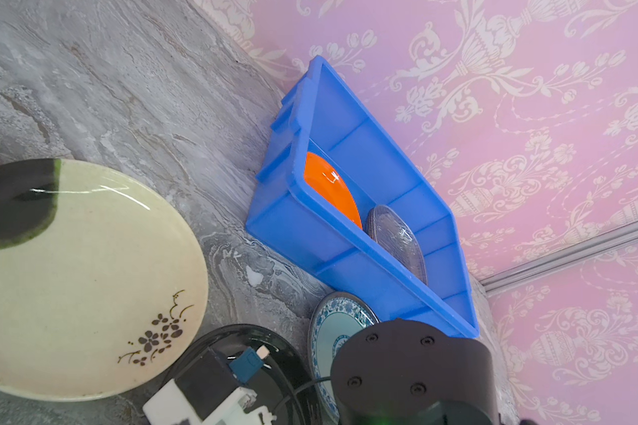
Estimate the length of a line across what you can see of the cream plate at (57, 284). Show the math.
Actual size ≈ 14.4 cm
Edges: (50, 399), (63, 159)
Apparent size = √((63 - 50)² + (399 - 159)²) = 240 px
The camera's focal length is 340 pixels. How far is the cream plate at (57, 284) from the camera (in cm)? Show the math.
Distance = focal length × actual size / apparent size = 340 × 14.4 / 240 = 20.4 cm
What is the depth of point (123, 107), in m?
0.301
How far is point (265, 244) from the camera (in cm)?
36.8
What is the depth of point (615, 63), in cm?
53.7
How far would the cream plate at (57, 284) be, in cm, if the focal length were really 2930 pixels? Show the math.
Distance = focal length × actual size / apparent size = 2930 × 14.4 / 240 = 175.8 cm
